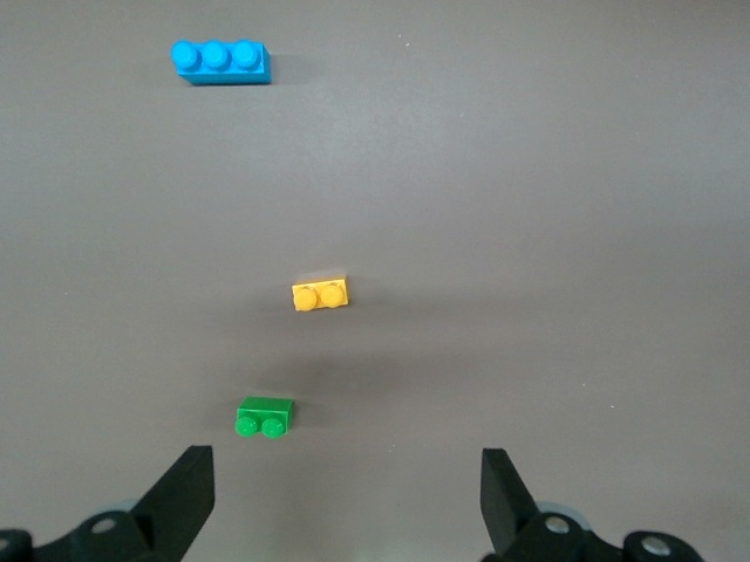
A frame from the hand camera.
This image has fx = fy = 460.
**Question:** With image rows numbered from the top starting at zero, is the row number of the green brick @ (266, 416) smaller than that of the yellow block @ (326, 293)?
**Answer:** No

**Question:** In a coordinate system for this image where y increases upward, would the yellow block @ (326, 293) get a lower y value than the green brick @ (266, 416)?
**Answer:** No

